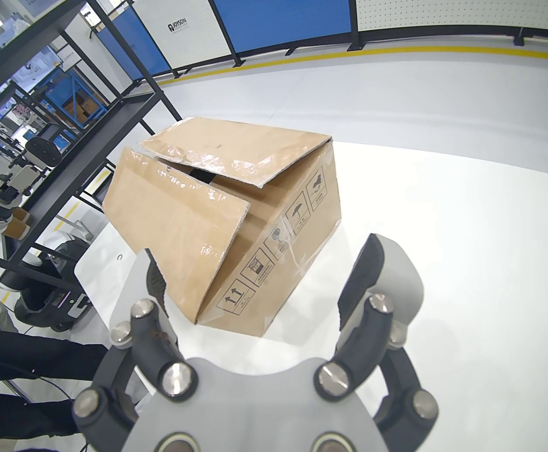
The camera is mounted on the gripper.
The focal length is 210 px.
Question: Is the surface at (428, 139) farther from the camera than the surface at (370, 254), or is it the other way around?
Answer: surface at (428, 139)

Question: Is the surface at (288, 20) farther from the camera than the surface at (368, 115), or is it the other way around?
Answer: surface at (288, 20)

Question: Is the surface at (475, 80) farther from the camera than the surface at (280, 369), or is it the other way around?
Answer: surface at (475, 80)

